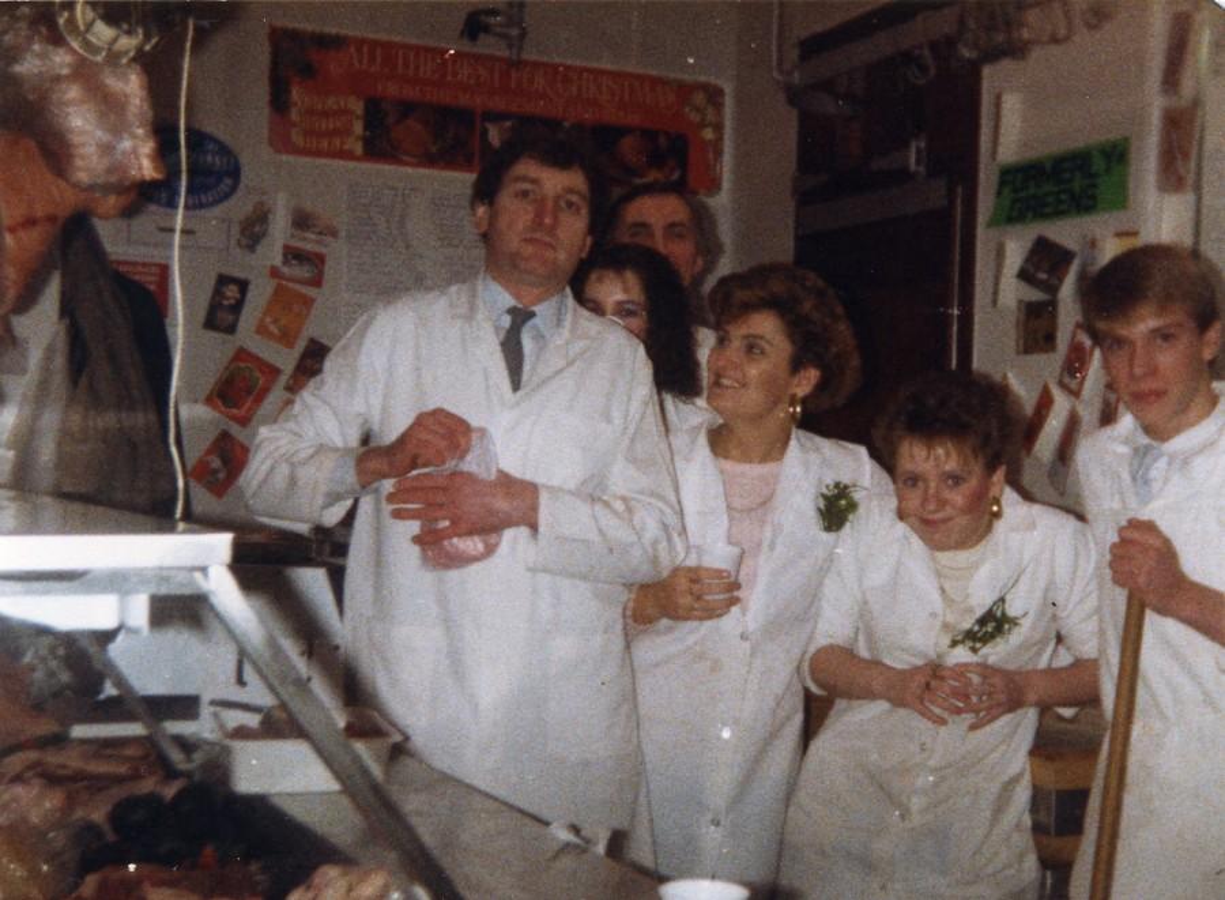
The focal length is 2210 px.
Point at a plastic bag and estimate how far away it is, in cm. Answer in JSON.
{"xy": [474, 542], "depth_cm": 331.4}
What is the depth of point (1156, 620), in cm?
327.6
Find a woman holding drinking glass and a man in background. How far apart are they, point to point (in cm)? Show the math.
Woman holding drinking glass: at (775, 586), depth ≈ 355.4 cm
Man in background: at (513, 534), depth ≈ 330.4 cm
Offset across the image ≈ 41.9 cm
Depth offset = 355.4 - 330.4 = 25.0 cm
Straight-line distance = sqrt(offset across the image^2 + depth offset^2) = sqrt(41.9^2 + 25.0^2) = 48.8 cm
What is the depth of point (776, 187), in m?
4.969
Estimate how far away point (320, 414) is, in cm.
331.8
